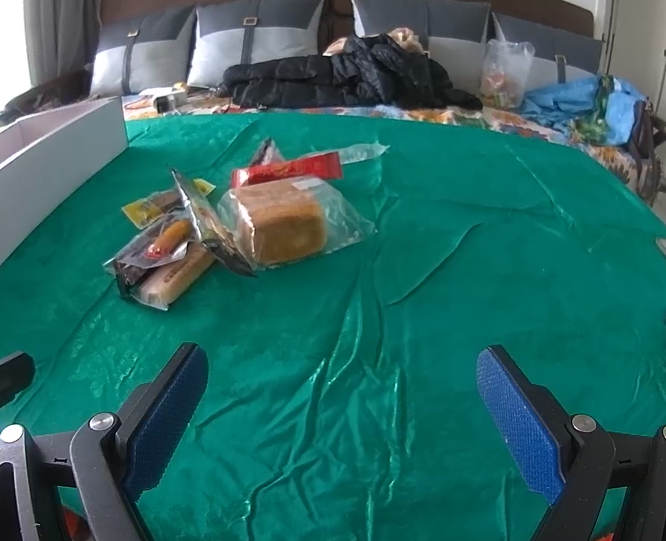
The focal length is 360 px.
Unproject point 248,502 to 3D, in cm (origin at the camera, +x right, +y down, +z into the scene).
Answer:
(-4.5, 12.4, 15.8)

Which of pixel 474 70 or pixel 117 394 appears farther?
pixel 474 70

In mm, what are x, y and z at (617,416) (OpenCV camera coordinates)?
(204, 110, 182)

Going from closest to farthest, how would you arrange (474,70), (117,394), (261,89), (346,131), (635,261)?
1. (117,394)
2. (635,261)
3. (346,131)
4. (261,89)
5. (474,70)

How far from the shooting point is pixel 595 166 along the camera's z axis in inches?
21.95

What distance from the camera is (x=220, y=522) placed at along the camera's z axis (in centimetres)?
14.7

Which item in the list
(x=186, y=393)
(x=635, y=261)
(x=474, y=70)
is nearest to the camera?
(x=186, y=393)

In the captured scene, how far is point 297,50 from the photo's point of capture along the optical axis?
1224 mm

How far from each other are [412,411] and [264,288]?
15.3cm

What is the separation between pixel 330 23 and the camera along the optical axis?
50.05 inches

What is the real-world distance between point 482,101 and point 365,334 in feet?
4.227

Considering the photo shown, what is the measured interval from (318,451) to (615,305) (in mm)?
300

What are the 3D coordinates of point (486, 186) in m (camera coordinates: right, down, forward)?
(0.210, -0.114, 0.447)

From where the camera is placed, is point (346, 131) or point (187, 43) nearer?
point (346, 131)

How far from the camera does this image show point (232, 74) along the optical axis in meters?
1.075

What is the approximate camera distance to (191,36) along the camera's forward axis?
126.7 centimetres

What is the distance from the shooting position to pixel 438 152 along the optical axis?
1.756ft

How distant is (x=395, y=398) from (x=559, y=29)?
1735 millimetres

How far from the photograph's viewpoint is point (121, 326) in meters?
0.247

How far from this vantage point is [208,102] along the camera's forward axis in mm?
1064

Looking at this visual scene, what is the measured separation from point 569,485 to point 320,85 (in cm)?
119.8

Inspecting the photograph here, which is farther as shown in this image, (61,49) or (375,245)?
(61,49)

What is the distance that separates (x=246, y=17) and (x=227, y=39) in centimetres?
12.2
